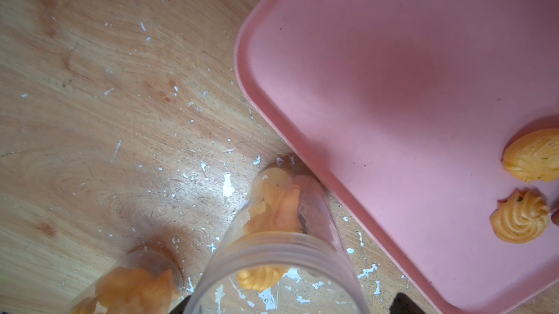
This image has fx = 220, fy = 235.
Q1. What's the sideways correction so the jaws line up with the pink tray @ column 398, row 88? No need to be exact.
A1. Right 0.07 m.

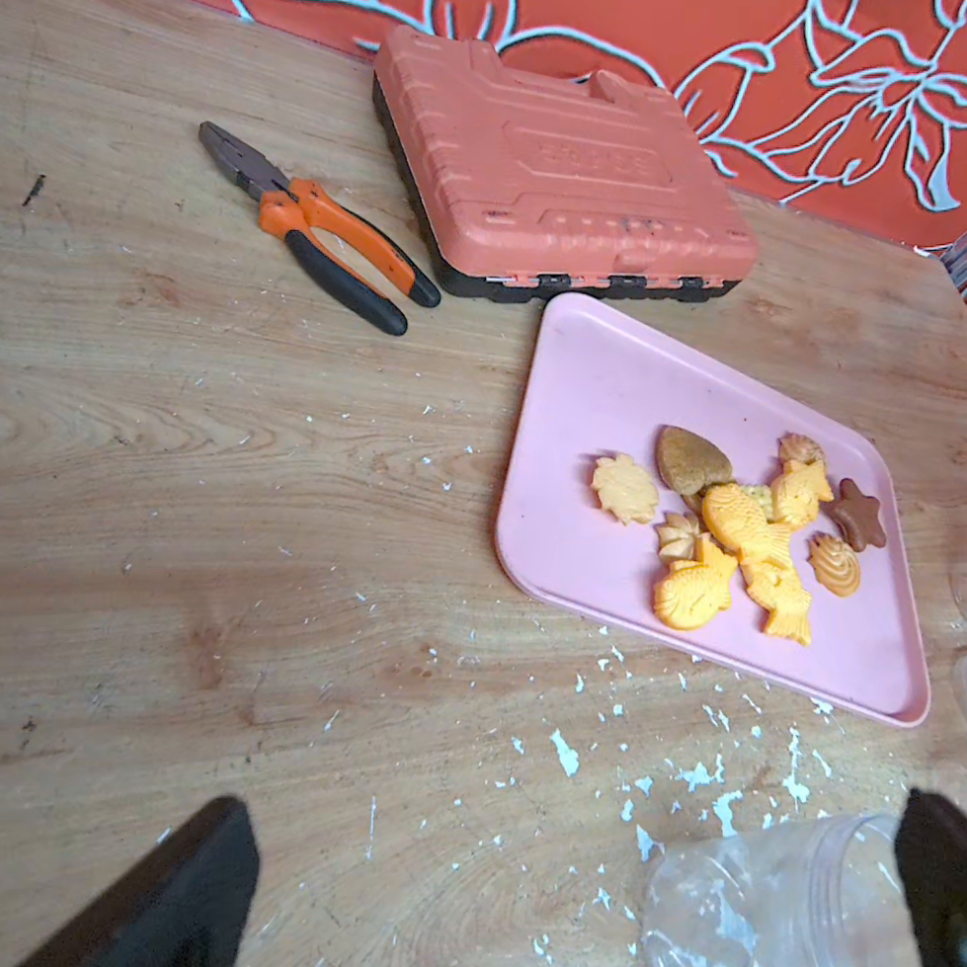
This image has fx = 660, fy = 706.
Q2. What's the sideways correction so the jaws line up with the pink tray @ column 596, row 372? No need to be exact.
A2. Right 0.02 m.

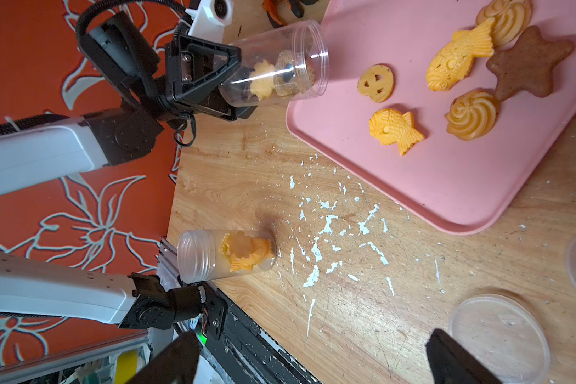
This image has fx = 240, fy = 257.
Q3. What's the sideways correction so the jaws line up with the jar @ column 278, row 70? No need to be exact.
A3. Left 0.04 m.

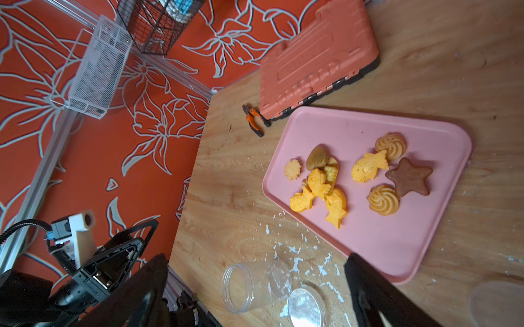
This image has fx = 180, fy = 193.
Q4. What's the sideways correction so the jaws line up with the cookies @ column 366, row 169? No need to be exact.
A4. Right 0.17 m.

